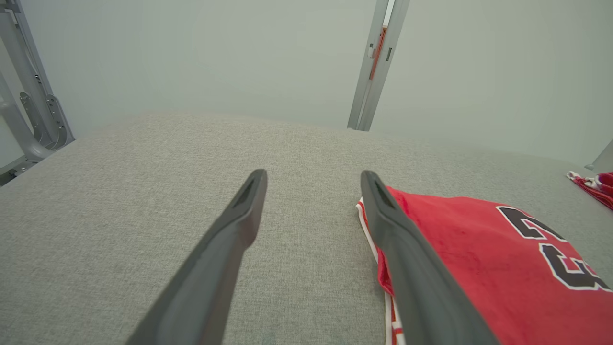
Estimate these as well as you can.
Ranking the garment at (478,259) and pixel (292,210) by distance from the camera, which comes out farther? Pixel (292,210)
